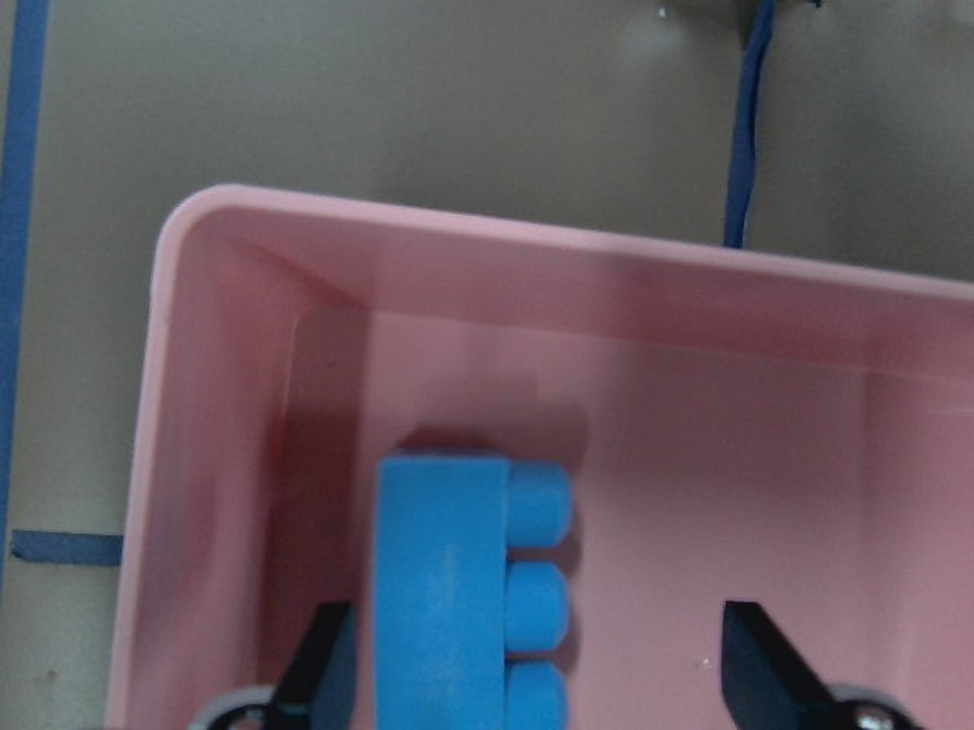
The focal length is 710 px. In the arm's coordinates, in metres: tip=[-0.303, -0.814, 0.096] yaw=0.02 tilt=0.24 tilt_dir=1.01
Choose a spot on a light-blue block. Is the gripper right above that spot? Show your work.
Light-blue block: at (458, 607)
Spot straight below the gripper: (511, 573)
Gap right in the image ≈ -0.016 m
Gap up in the image ≈ -0.009 m
Image right, in the arm's axes = (cos(yaw), sin(yaw)) = (cos(0.02), sin(0.02)) = (1.000, 0.020)
Image up, in the arm's axes = (-sin(yaw), cos(yaw)) = (-0.020, 1.000)
Move = gap right · image right + gap up · image up = -0.016 · (1.000, 0.020) + (-0.009) · (-0.020, 1.000) = (-0.016, -0.009) m
Target = tip + move = (-0.303, -0.814) + (-0.016, -0.009) = (-0.319, -0.823) m
Distance to move = √((-0.016)² + (-0.009)²) = 0.018 m
Lined up (within 0.02 m)? 0.018 < 0.02, so yes
